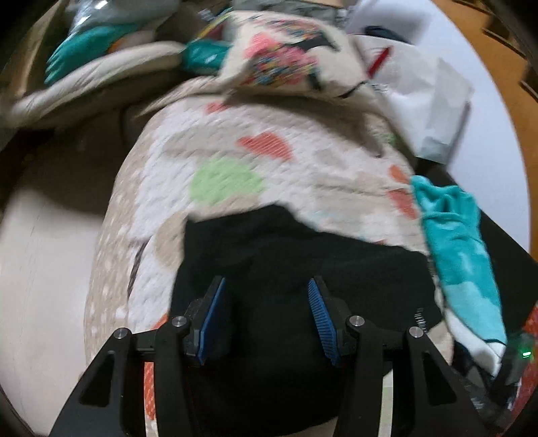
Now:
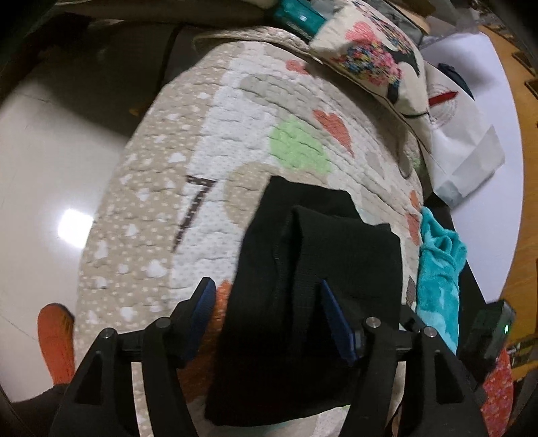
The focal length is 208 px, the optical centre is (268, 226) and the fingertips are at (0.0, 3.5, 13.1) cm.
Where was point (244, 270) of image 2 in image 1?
[185, 298]
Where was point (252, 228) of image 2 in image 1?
[183, 266]
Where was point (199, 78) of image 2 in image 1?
[134, 158]
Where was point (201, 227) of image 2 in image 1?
[143, 275]
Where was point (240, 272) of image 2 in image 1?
[176, 302]
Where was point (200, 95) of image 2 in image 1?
[135, 173]
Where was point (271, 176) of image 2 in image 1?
[188, 220]
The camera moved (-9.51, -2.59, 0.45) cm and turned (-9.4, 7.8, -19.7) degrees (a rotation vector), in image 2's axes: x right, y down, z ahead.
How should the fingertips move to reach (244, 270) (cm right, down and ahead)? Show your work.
Match in image 1: (185, 298)
Lens distortion: too large to triangulate
Depth ~ 14.3 cm
Right of the camera ~ -1.7 cm
Down from the camera ~ 3.2 cm
From the fingertips = (right, down, depth) - fingertips = (-1.7, 3.2, 14.3) - (0.0, 3.5, 13.1) = (-1.7, -0.3, 1.2) cm
Between the fingers? maybe
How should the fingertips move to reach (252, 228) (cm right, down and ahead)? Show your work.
Match in image 1: (183, 266)
Lens distortion: too large to triangulate
Depth ~ 15.8 cm
Right of the camera = (x - centre x) * depth / focal length = (252 - 268) * 15.8 / 208 = -1.2 cm
Down from the camera = (y - centre y) * depth / focal length = (228 - 226) * 15.8 / 208 = 0.2 cm
From the fingertips = (right, down, depth) - fingertips = (-1.2, 0.2, 15.8) - (0.0, 3.5, 13.1) = (-1.2, -3.3, 2.7) cm
Between the fingers? no
